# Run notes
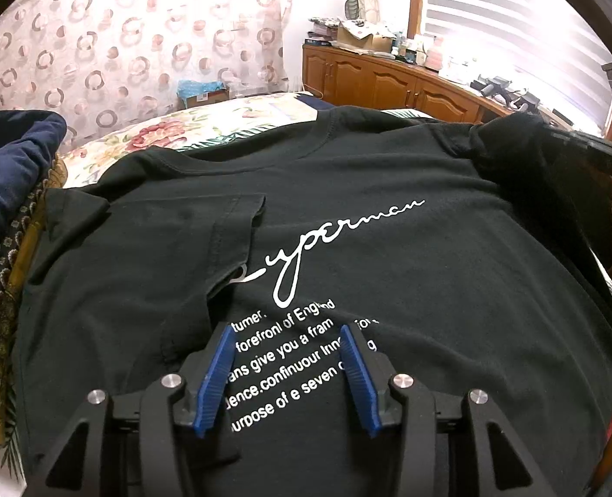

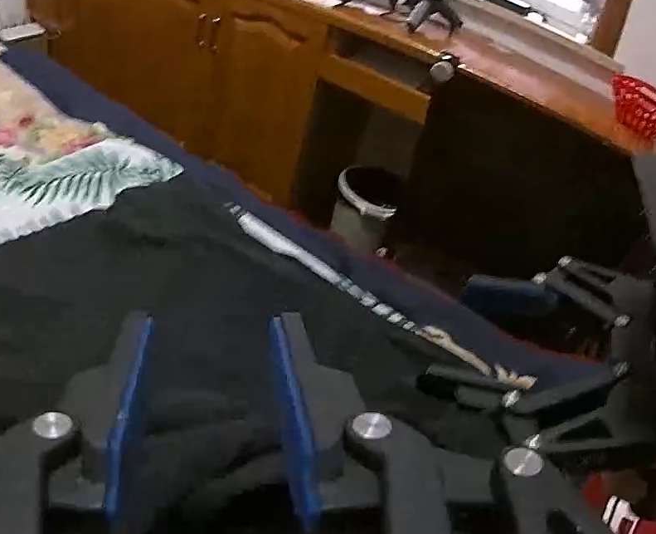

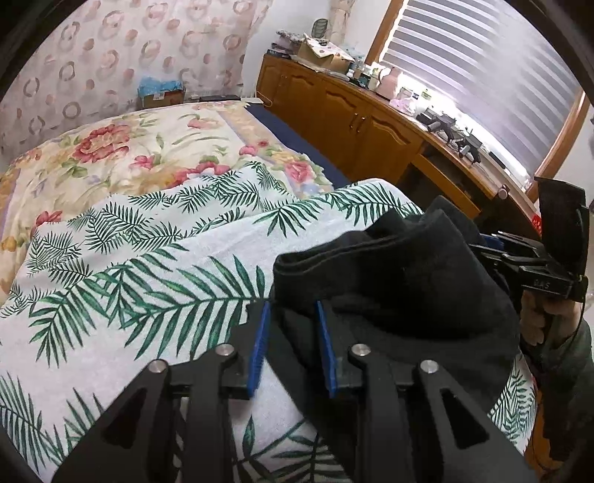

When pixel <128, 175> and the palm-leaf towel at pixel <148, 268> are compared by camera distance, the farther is pixel <128, 175>.
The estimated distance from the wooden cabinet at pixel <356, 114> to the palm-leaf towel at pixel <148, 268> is 132 cm.
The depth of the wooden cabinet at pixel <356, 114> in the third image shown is 111 cm.
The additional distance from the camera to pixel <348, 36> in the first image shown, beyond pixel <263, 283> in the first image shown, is 119 cm.
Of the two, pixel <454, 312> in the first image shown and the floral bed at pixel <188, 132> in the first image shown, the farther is the floral bed at pixel <188, 132> in the first image shown.
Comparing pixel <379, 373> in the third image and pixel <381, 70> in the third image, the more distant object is pixel <381, 70> in the third image.
